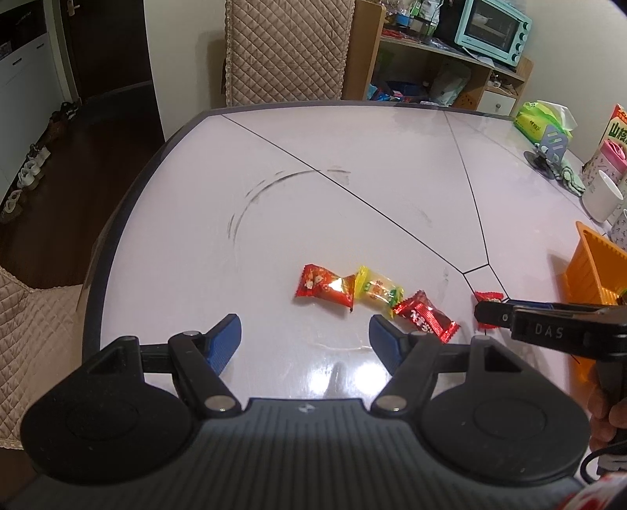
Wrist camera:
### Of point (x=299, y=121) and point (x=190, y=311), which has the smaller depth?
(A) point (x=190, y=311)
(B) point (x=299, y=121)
(A)

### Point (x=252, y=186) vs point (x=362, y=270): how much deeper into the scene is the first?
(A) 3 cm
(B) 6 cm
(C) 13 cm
(B)

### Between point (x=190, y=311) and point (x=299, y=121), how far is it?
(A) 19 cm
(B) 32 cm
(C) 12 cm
(B)

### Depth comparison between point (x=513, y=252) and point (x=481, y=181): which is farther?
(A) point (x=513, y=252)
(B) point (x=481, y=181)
(B)

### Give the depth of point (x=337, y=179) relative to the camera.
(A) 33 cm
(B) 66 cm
(A)

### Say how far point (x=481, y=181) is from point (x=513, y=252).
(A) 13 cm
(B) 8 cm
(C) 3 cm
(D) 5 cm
(A)

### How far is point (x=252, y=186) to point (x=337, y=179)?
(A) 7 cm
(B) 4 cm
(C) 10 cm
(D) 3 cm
(C)

